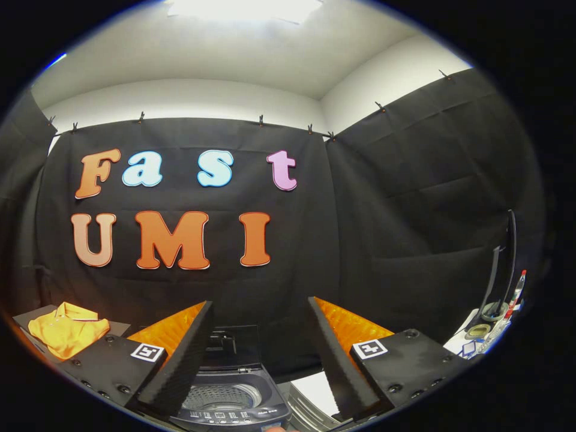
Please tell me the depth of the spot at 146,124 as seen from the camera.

92.5 centimeters

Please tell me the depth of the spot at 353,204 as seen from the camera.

119.5 centimeters

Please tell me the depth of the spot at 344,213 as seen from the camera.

124.5 centimeters

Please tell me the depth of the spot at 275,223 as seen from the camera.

109.8 centimeters

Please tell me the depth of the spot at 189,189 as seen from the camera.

94.9 centimeters

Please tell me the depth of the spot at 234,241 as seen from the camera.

97.6 centimeters

